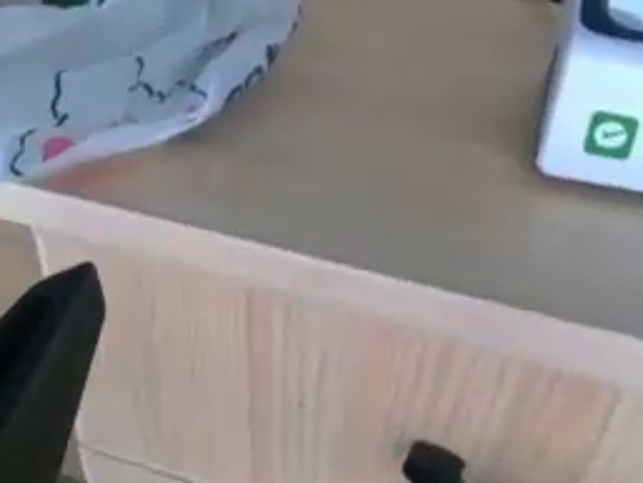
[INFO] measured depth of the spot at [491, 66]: 17 in
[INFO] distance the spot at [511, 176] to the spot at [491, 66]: 4 in
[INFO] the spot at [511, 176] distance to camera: 13 in
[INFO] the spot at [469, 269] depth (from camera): 11 in
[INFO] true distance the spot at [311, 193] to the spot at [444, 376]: 3 in
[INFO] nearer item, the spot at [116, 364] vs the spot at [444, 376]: the spot at [444, 376]
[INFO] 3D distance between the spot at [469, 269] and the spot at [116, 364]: 6 in
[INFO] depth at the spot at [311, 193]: 13 in
